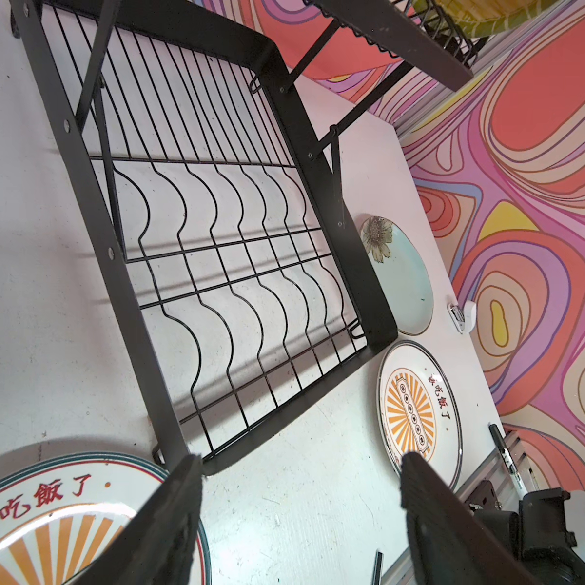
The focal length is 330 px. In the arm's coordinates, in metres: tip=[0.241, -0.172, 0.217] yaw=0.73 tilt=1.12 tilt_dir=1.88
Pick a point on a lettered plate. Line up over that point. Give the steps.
Lettered plate: pixel (31, 531)
Going straight down, the gripper lands at: (117, 479)
Offset right in the image ≈ -0.040 m
Offset up in the image ≈ -0.025 m
Image right, in the arm's axes = (cos(yaw), sin(yaw)) = (cos(0.73), sin(0.73)) = (0.745, 0.667)
Image up, in the arm's axes = (-sin(yaw), cos(yaw)) = (-0.667, 0.745)
Move = offset right * image right + offset up * image up = -0.040 * (0.745, 0.667) + (-0.025) * (-0.667, 0.745) = (-0.013, -0.045) m
Target = tip + move = (0.241, -0.172) + (-0.013, -0.045) = (0.228, -0.217) m
Distance to move = sqrt((-0.013)^2 + (-0.045)^2) = 0.047 m
Lined up to begin with (within 0.02 m)? 0.047 >= 0.02, so no
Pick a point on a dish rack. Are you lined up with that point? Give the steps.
Dish rack: pixel (252, 311)
Going straight down, the gripper lands at: (117, 479)
Offset right in the image ≈ 0.092 m
Offset up in the image ≈ 0.140 m
Image right, in the arm's axes = (cos(yaw), sin(yaw)) = (cos(0.73), sin(0.73)) = (0.745, 0.667)
Image up, in the arm's axes = (-sin(yaw), cos(yaw)) = (-0.667, 0.745)
Move = offset right * image right + offset up * image up = 0.092 * (0.745, 0.667) + 0.140 * (-0.667, 0.745) = (-0.025, 0.166) m
Target = tip + move = (0.241, -0.172) + (-0.025, 0.166) = (0.216, -0.006) m
Distance to move = sqrt((-0.025)^2 + 0.166^2) = 0.168 m
Lined up (within 0.02 m)? 0.168 >= 0.02, so no
